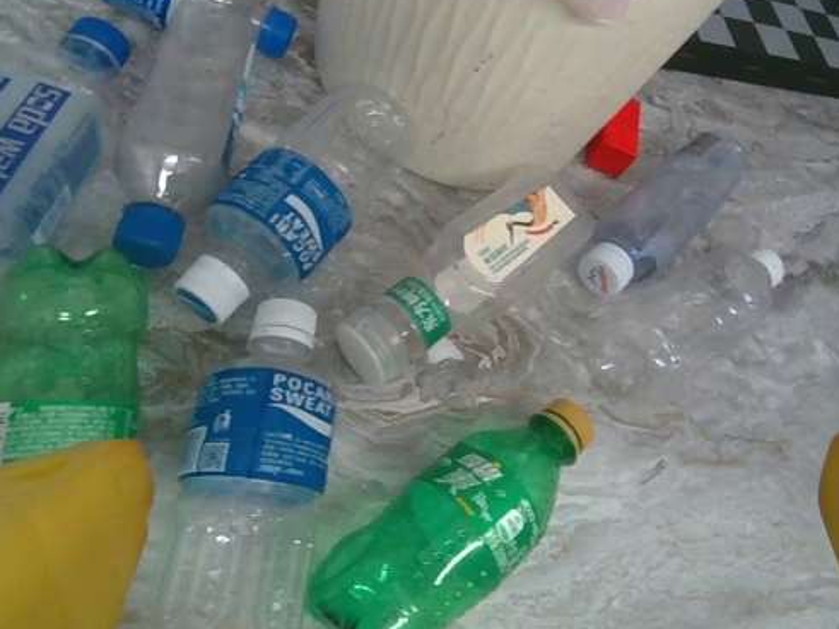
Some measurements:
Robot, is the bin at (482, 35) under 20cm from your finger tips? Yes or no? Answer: no
